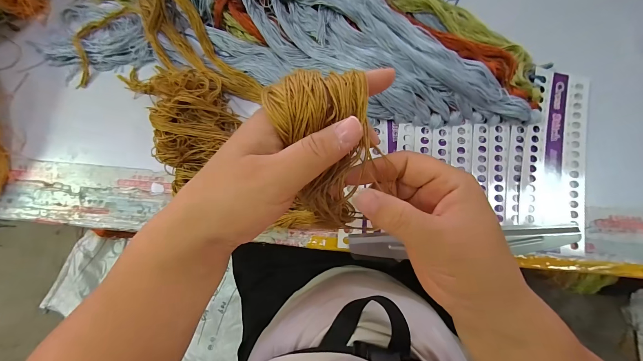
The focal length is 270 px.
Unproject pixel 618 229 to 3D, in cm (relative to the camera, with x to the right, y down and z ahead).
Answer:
(39.1, 6.5, 35.8)

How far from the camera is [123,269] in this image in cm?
17.3

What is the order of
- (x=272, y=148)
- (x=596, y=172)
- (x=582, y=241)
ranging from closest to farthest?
1. (x=272, y=148)
2. (x=582, y=241)
3. (x=596, y=172)

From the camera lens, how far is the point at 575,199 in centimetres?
35.8

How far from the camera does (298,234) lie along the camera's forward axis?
1.170 ft

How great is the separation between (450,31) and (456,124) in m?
0.132

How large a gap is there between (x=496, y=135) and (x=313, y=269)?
0.322 meters

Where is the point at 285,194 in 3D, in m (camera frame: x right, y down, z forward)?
(-0.019, 0.007, 0.144)

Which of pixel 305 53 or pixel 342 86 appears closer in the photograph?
pixel 342 86

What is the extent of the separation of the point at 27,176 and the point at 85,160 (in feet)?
0.247

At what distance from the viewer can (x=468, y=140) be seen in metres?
0.369

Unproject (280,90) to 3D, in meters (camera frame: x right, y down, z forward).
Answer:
(-0.023, -0.050, 0.151)

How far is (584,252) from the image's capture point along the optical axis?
350 millimetres

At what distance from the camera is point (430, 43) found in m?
0.345

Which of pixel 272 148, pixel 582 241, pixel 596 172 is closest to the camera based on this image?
pixel 272 148

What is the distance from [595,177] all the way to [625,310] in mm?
830

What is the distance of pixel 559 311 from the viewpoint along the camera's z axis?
910mm

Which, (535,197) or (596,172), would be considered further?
(596,172)

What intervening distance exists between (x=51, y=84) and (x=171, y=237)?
406mm

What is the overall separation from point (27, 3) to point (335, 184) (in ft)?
1.722

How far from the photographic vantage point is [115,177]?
0.366 meters

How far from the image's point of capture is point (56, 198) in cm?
35.9

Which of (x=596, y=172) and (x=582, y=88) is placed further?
(x=596, y=172)
